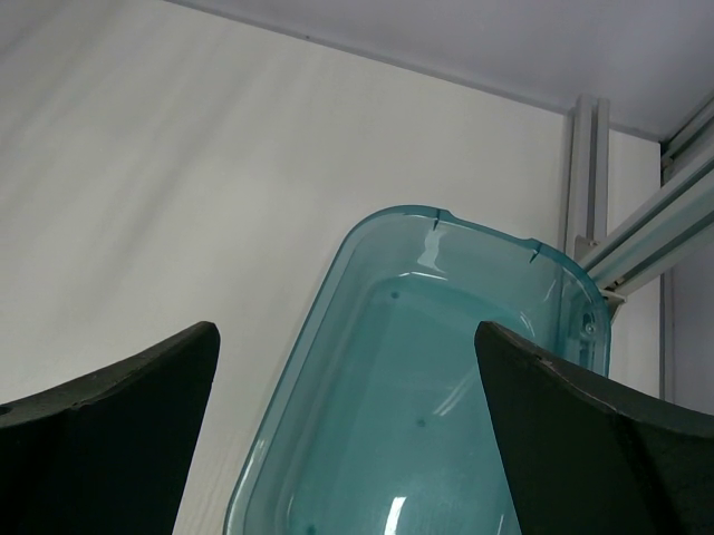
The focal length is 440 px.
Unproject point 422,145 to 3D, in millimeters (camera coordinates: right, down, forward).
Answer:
(85, -164, 568)

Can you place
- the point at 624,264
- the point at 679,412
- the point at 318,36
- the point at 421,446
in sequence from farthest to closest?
the point at 318,36
the point at 421,446
the point at 624,264
the point at 679,412

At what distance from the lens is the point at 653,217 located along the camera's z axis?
0.332 m

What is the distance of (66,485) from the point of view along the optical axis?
70 millimetres

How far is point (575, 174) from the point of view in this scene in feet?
1.727

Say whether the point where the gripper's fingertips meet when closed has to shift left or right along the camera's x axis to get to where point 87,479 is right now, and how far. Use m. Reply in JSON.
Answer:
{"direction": "left", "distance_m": 0.044}

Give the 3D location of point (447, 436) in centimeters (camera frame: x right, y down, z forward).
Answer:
(8.6, 15.6, 41.2)

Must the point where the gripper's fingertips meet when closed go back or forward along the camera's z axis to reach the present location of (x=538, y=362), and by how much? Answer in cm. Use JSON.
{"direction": "back", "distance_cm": 4.5}

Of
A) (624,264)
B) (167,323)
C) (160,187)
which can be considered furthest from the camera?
(160,187)

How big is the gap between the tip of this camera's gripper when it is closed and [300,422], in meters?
0.269

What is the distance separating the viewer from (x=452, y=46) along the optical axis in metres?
0.612

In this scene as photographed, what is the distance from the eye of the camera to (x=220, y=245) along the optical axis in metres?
0.482

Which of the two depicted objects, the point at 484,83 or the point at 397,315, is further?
the point at 484,83

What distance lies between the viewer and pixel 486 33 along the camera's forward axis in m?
0.584

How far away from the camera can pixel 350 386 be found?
426mm

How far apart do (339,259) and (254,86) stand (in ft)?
1.094

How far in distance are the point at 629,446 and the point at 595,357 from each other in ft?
1.238

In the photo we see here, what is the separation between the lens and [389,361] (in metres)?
0.439

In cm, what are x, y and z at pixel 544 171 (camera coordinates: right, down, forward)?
(24.4, -13.0, 56.4)

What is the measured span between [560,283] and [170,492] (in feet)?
1.324

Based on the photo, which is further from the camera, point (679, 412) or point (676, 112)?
point (676, 112)

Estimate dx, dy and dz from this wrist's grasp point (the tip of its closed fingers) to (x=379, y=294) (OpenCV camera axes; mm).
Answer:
(28, 5, 321)

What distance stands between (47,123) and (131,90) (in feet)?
0.355

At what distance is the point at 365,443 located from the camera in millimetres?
404

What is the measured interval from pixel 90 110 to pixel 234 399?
1.380ft

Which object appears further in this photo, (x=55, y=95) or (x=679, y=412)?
(x=55, y=95)

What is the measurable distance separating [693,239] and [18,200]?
0.655 metres
